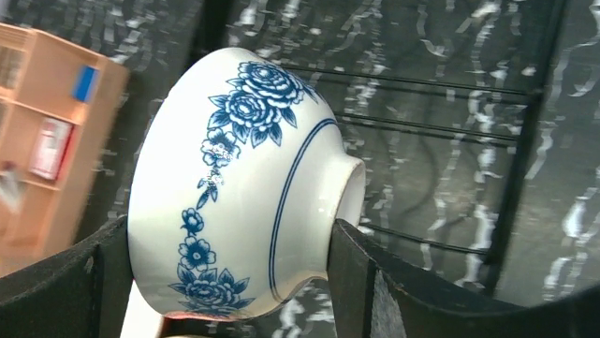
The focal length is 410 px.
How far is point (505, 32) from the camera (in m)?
0.335
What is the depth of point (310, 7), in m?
0.409
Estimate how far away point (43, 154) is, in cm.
47.8
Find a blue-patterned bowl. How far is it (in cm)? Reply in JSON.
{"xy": [243, 184], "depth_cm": 12.3}
